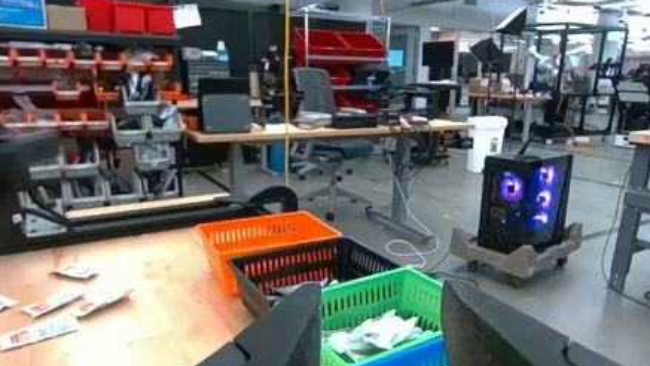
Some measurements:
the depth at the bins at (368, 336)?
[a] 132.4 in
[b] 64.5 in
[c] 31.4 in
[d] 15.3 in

d

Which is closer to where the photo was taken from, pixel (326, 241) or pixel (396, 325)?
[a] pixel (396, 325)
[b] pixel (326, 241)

a

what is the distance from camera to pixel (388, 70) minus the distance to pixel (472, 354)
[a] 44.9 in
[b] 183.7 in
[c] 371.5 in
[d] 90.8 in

b

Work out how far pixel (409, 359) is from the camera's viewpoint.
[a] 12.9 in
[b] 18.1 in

a

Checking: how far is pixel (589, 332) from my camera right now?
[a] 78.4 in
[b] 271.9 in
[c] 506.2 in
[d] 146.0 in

a

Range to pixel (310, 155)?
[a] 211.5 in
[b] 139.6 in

b

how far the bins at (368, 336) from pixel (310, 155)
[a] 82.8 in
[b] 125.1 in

b

